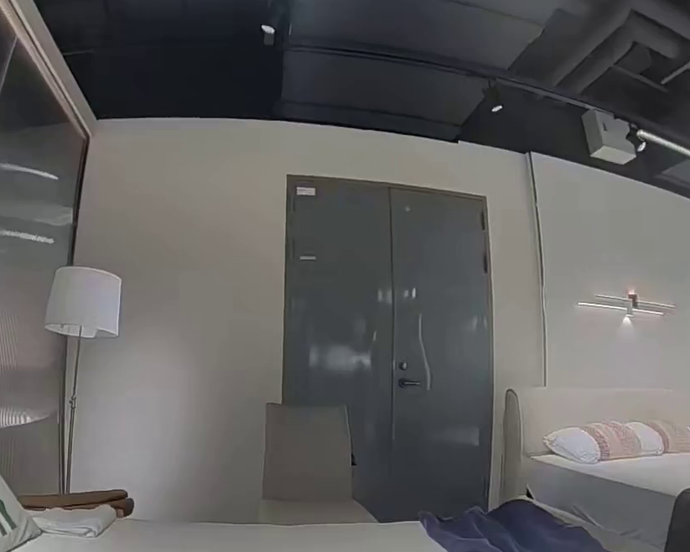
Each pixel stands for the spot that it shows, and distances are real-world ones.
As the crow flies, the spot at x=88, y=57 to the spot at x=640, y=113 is 4.80 m.
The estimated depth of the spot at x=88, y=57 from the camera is 3.17 m.
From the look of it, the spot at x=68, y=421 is 2.41 m from the camera.
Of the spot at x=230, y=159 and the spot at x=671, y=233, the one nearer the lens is the spot at x=230, y=159.
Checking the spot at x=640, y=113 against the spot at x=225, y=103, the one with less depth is the spot at x=225, y=103.
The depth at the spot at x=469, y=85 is 2.90 m.
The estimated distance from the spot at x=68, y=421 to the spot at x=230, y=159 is 2.00 m.
